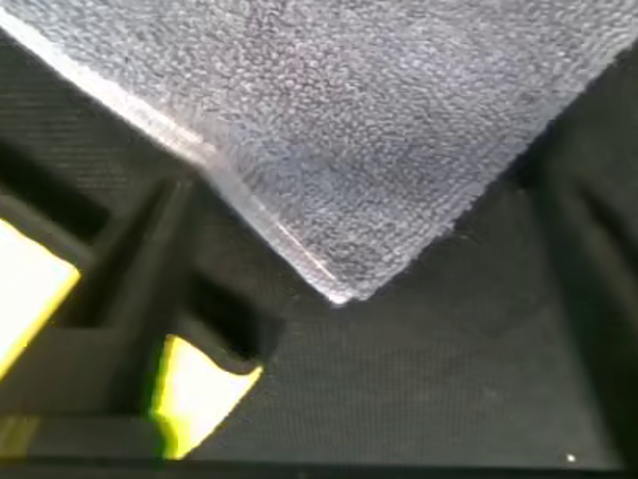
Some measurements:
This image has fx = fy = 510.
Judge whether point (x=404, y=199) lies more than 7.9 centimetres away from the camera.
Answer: Yes.
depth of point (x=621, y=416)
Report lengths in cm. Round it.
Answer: About 9 centimetres.
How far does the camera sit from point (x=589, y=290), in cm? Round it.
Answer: I'd say 10 centimetres.
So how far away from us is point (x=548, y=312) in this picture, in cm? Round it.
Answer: 13 centimetres from the camera.
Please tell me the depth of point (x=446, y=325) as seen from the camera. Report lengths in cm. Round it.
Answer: Maybe 14 centimetres.
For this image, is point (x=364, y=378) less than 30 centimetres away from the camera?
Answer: Yes.
